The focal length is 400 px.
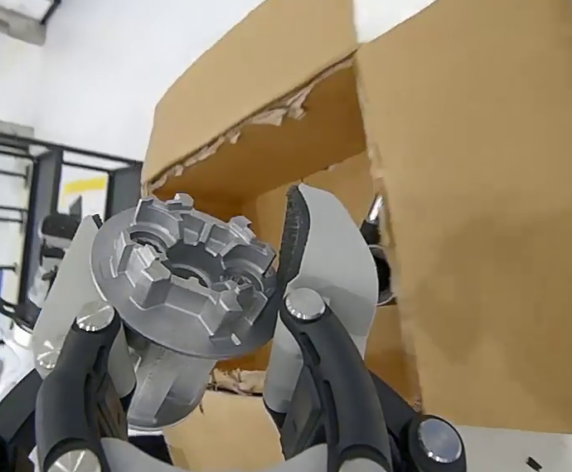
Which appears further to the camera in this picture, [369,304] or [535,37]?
[535,37]

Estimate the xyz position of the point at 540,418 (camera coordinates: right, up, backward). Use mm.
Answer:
(110, -81, -188)

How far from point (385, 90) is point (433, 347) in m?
0.156

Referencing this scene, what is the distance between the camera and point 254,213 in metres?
0.555

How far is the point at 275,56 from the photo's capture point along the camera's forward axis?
13.03 inches

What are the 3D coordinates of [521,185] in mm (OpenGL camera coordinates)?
(111, 24, -200)

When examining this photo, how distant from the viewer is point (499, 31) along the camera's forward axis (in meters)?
0.206

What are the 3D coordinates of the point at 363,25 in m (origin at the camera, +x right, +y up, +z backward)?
(0.086, 0.245, -0.460)

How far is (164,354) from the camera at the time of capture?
109 millimetres

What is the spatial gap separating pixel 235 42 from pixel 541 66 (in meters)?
0.279

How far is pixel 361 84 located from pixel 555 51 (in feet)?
0.367

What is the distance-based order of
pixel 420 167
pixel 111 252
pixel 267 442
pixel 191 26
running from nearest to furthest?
pixel 111 252, pixel 420 167, pixel 267 442, pixel 191 26

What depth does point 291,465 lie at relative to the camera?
0.065m

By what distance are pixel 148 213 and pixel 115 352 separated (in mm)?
41

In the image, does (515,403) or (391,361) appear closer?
(515,403)

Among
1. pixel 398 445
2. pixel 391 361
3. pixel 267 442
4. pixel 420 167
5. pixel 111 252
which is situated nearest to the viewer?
pixel 398 445

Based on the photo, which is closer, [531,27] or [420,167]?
[531,27]

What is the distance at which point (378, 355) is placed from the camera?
41.8 centimetres

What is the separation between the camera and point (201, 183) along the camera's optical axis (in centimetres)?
46.8

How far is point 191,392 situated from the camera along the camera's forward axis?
11.9cm

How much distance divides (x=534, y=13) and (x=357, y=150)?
24.6 cm

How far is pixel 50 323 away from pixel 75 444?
4.6cm

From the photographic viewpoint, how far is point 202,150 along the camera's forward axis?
0.403 meters
